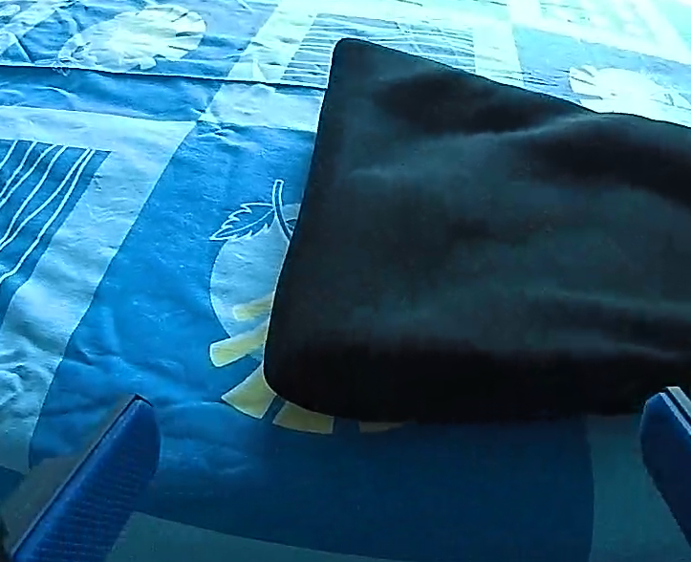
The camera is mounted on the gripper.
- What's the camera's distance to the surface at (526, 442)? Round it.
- 22 centimetres.
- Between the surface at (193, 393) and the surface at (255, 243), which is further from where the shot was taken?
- The surface at (255, 243).
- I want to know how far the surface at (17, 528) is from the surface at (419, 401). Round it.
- 15 centimetres.
